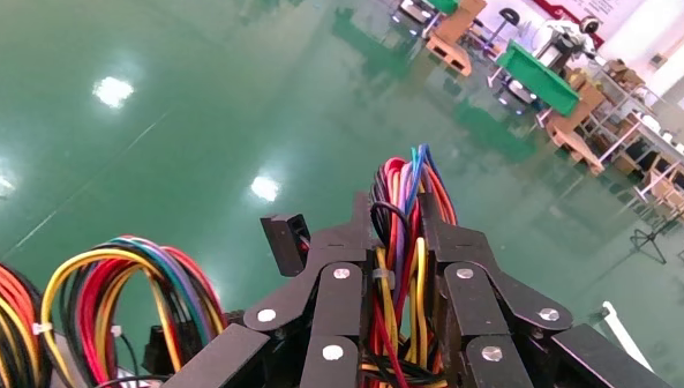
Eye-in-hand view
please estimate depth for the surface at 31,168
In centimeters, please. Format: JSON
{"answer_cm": 144.4}

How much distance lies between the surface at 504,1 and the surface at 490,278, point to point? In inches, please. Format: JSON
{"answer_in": 262.9}

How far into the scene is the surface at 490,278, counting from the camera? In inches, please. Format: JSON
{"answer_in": 4.4}

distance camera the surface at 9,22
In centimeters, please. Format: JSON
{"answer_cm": 179.7}

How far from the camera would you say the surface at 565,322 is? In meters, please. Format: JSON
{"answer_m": 0.096}

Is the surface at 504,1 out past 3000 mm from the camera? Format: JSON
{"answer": true}

